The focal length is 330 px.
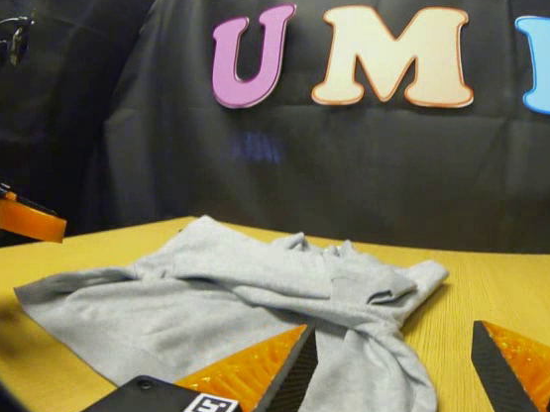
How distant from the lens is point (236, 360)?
0.386 ft

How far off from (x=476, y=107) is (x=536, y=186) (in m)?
0.24

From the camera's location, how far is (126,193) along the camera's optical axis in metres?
1.16

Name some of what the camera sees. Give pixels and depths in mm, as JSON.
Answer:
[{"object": "garment", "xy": [235, 306], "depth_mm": 373}]

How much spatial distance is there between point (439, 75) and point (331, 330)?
23.87 inches

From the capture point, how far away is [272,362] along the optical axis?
11.5 cm

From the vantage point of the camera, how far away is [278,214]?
0.82 m

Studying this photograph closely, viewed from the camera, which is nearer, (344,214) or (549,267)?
(549,267)

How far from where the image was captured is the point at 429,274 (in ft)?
1.35

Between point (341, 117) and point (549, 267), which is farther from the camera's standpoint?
point (341, 117)

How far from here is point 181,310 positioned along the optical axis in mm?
357

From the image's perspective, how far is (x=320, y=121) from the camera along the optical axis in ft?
2.36

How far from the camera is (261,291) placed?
0.38 meters

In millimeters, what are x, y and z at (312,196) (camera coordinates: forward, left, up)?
(761, -90, 25)

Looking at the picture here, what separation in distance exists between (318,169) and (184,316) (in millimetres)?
513

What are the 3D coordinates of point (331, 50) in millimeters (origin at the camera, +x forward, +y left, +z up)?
(679, -109, 425)

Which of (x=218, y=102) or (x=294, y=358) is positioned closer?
(x=294, y=358)

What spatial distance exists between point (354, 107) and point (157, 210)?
29.94 inches
